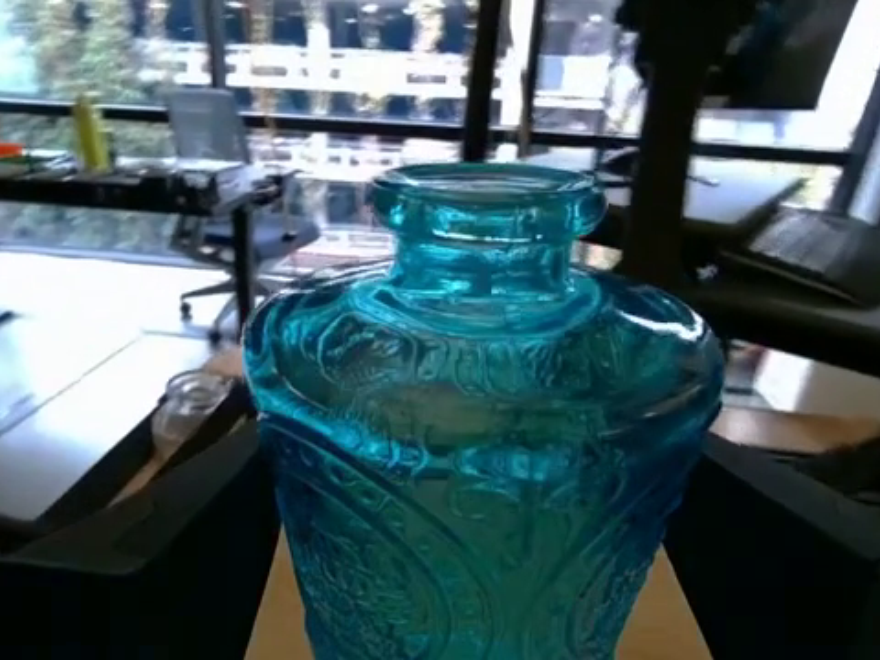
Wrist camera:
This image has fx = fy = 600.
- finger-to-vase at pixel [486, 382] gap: 3.9 cm
